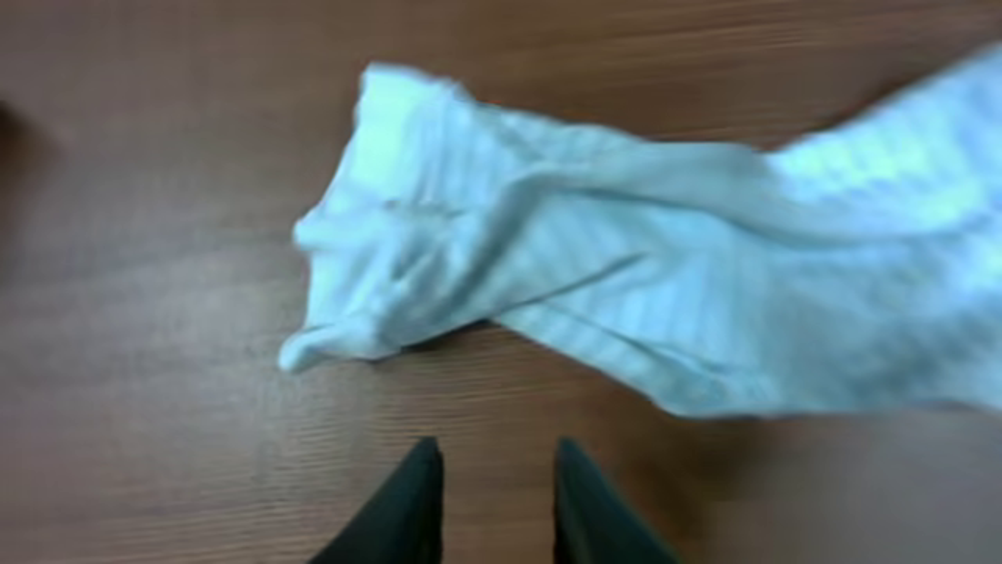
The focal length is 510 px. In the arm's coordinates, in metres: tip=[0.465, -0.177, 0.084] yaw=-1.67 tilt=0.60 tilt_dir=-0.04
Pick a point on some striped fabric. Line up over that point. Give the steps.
Striped fabric: pixel (771, 282)
Spot straight below the gripper: (508, 411)
Offset right in the image ≈ 0.095 m
Offset up in the image ≈ 0.047 m
Image right, in the arm's axes = (cos(yaw), sin(yaw)) = (cos(-1.67), sin(-1.67)) = (-0.099, -0.995)
Image up, in the arm's axes = (-sin(yaw), cos(yaw)) = (0.995, -0.099)
Move = offset right · image right + offset up · image up = 0.095 · (-0.099, -0.995) + 0.047 · (0.995, -0.099) = (0.037, -0.099) m
Target = tip + move = (0.465, -0.177) + (0.037, -0.099) = (0.502, -0.276) m
Length of the move = √(0.037² + (-0.099)²) = 0.106 m
Already lined up (within 0.02 m)? 0.106 ≥ 0.02, so no
